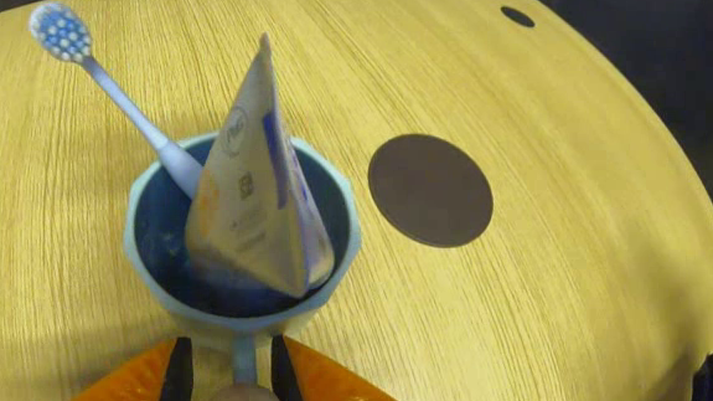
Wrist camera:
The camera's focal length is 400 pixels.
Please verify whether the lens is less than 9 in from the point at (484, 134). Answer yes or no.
no
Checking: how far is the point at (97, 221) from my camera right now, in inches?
8.7
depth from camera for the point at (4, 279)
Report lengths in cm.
18.0
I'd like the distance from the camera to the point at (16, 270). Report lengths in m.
0.186
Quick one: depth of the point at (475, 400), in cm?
22.8
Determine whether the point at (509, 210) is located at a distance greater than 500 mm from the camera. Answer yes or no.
no
